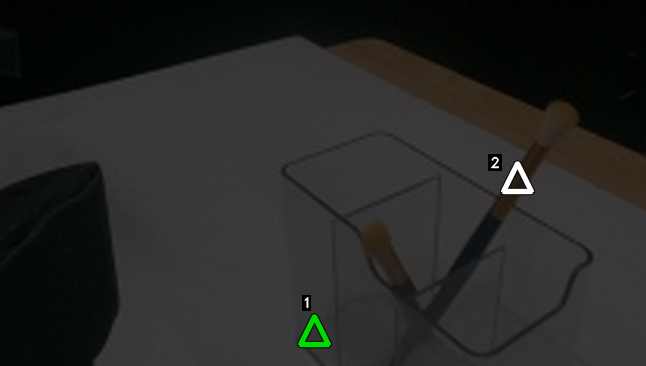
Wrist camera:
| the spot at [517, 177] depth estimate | 26.4 cm |
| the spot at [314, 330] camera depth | 33.2 cm |
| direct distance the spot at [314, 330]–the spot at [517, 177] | 12.7 cm |
